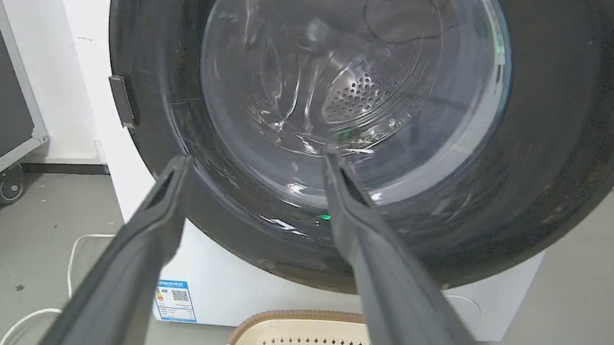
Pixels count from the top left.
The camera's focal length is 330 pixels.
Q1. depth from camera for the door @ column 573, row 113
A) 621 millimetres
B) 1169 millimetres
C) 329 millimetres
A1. C

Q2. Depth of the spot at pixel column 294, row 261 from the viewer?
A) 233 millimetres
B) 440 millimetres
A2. B

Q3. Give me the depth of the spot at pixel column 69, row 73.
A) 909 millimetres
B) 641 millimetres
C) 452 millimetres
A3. A

